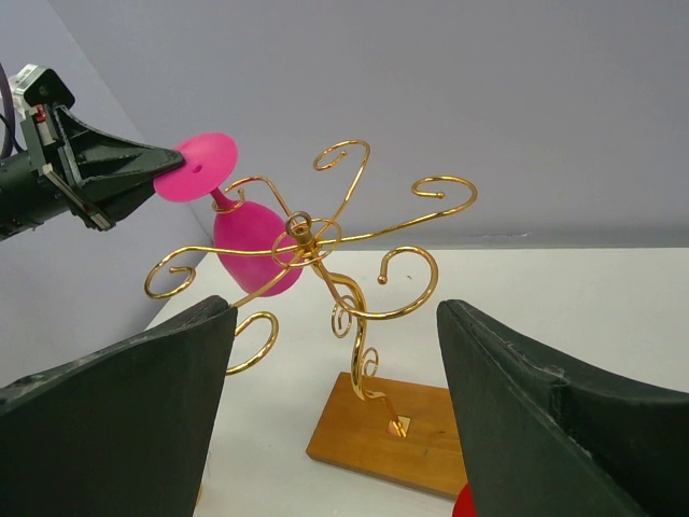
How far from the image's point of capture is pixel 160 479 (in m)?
0.090

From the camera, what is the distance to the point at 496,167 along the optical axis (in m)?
0.647

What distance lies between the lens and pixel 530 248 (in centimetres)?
69.6

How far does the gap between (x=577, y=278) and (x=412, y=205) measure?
0.949 feet

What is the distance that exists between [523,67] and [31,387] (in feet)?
1.989

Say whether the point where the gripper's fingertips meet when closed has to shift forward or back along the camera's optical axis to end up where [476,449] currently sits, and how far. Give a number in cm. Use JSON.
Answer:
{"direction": "back", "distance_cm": 3.8}

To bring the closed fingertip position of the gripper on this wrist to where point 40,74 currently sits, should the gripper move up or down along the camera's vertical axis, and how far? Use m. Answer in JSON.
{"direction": "up", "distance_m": 0.180}

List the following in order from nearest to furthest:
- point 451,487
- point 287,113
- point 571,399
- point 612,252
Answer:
1. point 571,399
2. point 451,487
3. point 612,252
4. point 287,113

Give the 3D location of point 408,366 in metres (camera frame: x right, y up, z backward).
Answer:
(0.093, -0.155, -0.589)

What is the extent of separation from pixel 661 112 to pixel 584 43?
133 mm

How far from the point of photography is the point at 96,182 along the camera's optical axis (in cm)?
32.9

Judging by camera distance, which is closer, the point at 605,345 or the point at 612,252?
the point at 605,345

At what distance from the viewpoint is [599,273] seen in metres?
0.604

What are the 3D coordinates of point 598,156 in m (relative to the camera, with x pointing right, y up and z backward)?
(0.356, 0.137, -0.581)

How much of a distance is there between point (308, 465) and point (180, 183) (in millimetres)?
381

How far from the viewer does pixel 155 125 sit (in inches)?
33.19

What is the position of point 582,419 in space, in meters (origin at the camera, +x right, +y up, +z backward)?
(0.037, -0.025, -0.064)

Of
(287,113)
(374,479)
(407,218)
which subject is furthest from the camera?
(407,218)

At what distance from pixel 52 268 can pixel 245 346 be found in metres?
0.365

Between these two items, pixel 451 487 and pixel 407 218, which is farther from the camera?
pixel 407 218

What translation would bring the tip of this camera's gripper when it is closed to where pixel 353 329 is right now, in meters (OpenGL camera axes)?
(0.021, -0.099, -0.528)

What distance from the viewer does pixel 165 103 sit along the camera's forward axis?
0.795m

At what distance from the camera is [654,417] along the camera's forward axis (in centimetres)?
5.0

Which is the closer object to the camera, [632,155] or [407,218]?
[632,155]

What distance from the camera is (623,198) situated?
610mm

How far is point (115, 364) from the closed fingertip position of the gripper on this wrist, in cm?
7.8

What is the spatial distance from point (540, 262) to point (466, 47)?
336mm
